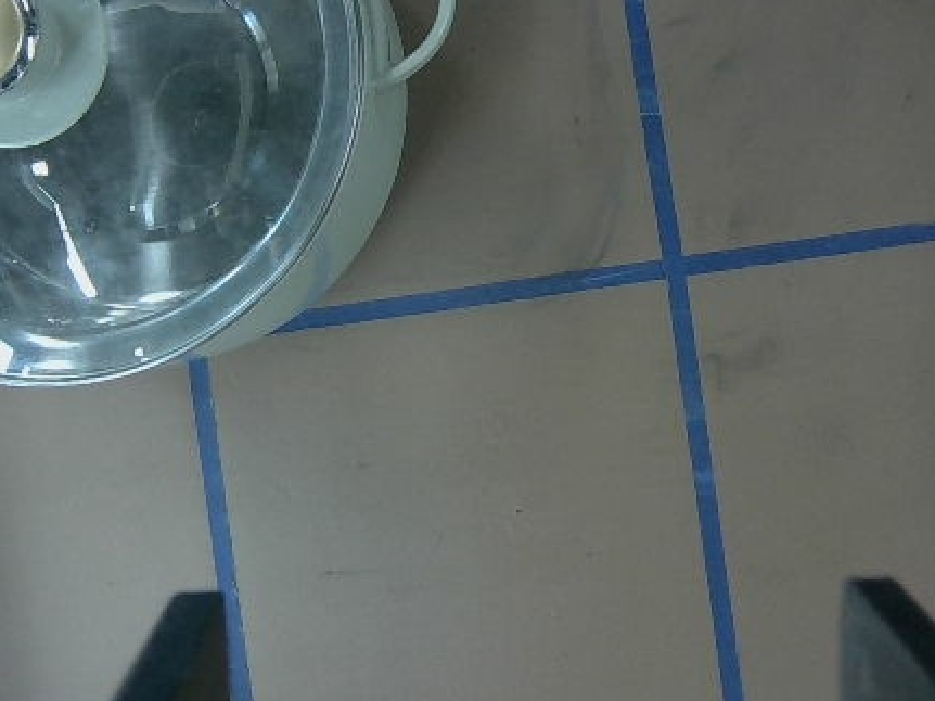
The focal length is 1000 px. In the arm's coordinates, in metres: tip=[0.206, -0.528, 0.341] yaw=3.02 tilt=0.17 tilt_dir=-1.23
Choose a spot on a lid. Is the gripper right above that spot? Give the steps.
Lid: pixel (59, 51)
Spot straight below the gripper: (531, 389)
Error right in the image ≈ -0.154 m
Error up in the image ≈ 0.132 m
Image right, in the arm's axes = (cos(yaw), sin(yaw)) = (cos(3.02), sin(3.02)) = (-0.993, 0.121)
Image up, in the arm's axes = (-sin(yaw), cos(yaw)) = (-0.121, -0.993)
Move = error right × image right + error up × image up = -0.154 × (-0.993, 0.121) + 0.132 × (-0.121, -0.993) = (0.137, -0.150) m
Goal = tip + move = (0.206, -0.528) + (0.137, -0.150) = (0.343, -0.678) m
Length of the move = √(0.137² + (-0.150)²) = 0.203 m
Lined up (within 0.02 m)? 0.203 ≥ 0.02, so no
